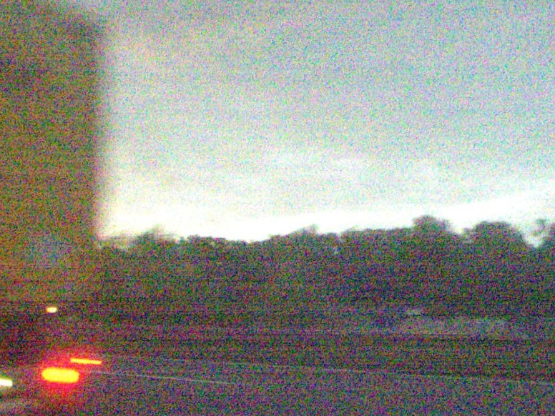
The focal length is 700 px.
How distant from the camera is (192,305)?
75.3 m

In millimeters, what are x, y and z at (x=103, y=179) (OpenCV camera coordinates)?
(-1360, -203, 5660)

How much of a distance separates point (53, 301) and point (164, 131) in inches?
72.5

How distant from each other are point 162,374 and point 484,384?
18.7 feet

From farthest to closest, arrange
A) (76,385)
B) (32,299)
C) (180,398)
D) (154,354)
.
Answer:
(154,354) > (180,398) > (76,385) > (32,299)

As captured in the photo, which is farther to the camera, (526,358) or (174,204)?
(526,358)

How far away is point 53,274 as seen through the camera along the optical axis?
5.19 meters

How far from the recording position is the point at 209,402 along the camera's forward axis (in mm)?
9404

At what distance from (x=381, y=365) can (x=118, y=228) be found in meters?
9.59

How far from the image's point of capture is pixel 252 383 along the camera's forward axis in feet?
37.3

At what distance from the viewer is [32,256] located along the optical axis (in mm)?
5041

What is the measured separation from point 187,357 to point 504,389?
870cm

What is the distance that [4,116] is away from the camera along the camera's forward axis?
495cm

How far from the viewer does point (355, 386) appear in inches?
434

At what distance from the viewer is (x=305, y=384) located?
11304 mm

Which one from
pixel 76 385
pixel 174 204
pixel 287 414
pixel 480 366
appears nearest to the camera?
pixel 76 385

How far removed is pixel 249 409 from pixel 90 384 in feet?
11.3

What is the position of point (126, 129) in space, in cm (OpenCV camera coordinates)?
(-122, -60, 591)

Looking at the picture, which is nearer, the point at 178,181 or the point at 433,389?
the point at 178,181

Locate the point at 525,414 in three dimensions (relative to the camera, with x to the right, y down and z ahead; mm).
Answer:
(3050, 2434, 8277)

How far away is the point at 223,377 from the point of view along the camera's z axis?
40.3ft

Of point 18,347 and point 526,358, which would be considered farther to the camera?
point 526,358

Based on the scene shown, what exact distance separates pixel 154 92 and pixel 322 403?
4848mm
